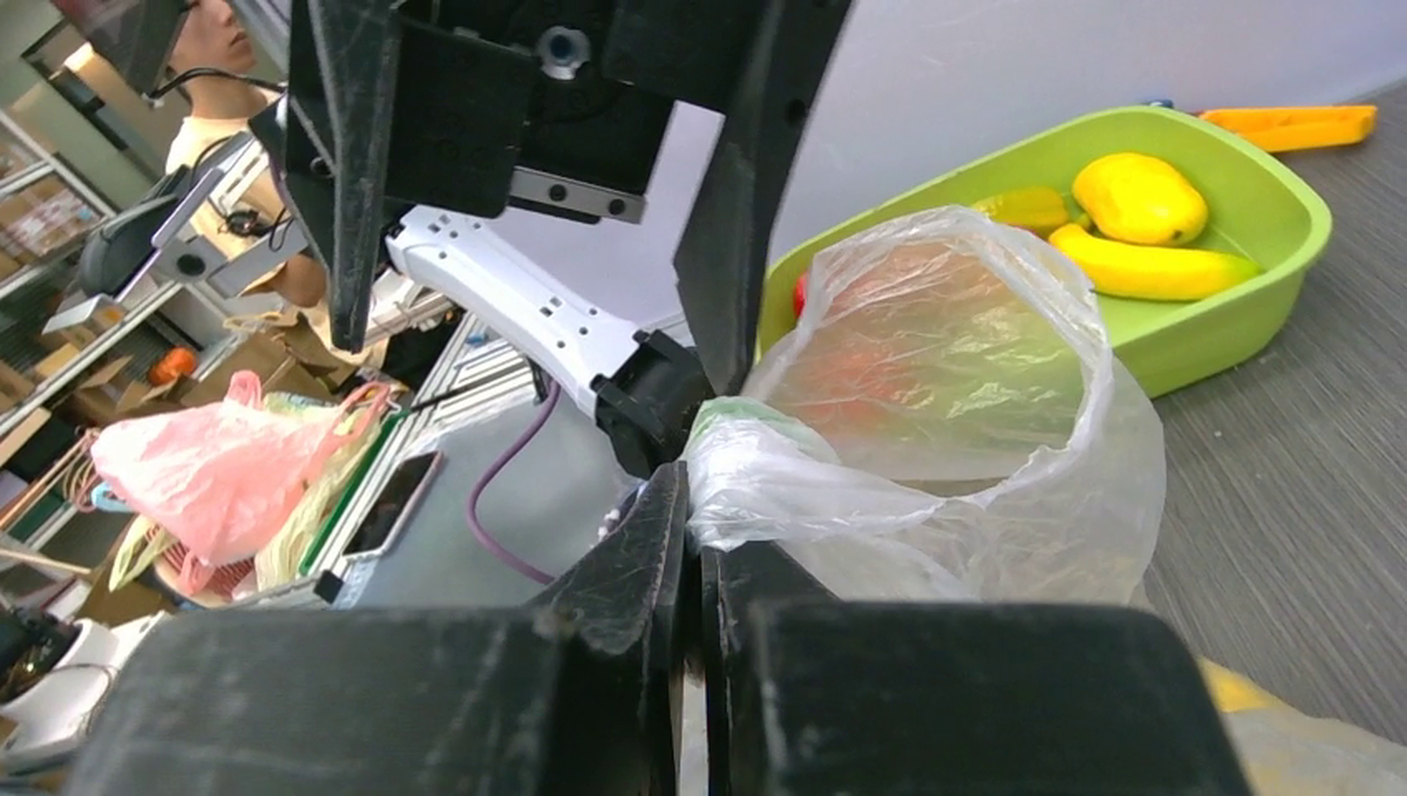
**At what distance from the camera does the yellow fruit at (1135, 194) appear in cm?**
Measured from the camera, the yellow fruit at (1135, 194) is 52.8 cm away.

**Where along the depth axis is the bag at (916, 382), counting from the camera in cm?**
From the look of it, the bag at (916, 382) is 18.7 cm from the camera.

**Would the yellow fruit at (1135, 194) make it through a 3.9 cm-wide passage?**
Nope

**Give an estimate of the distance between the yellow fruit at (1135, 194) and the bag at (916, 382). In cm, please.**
The actual distance between the yellow fruit at (1135, 194) and the bag at (916, 382) is close to 45.6 cm.

